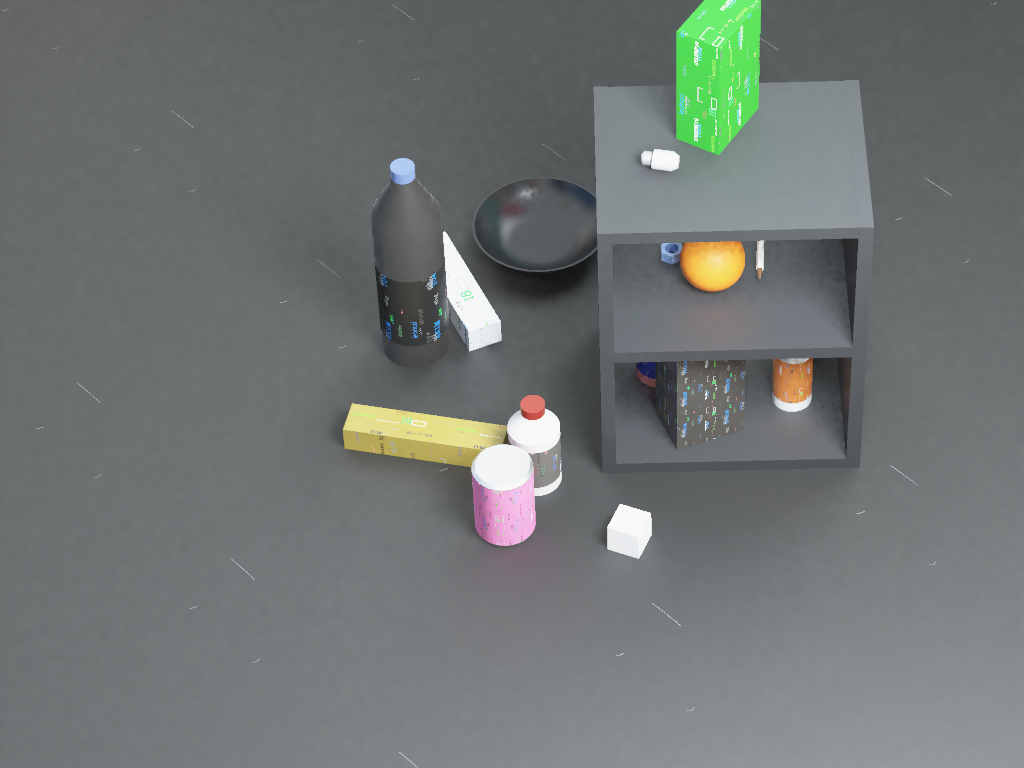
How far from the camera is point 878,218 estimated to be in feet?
14.711

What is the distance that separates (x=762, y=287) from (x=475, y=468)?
0.411 meters

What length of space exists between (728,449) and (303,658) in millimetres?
596

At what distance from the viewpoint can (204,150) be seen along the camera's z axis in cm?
461.9

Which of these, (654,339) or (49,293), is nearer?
(654,339)

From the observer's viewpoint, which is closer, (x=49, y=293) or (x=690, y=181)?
(x=690, y=181)

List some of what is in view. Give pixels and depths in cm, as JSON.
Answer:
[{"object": "nut", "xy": [671, 256], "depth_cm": 412.4}, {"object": "bottle", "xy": [410, 270], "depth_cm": 419.9}]

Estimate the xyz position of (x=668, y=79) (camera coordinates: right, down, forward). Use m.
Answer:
(0.216, -0.420, 4.685)

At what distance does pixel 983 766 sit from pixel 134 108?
156.5 centimetres

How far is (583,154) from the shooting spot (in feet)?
15.052

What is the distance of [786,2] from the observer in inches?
188.47

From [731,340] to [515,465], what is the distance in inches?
11.73

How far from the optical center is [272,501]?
4181 mm

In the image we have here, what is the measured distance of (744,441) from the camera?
419.9 cm

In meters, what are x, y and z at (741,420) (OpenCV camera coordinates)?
(0.284, 0.045, 4.197)

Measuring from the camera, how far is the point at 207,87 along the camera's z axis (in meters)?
4.707

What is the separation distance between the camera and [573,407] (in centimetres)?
427.1

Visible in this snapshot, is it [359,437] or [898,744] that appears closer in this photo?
[898,744]
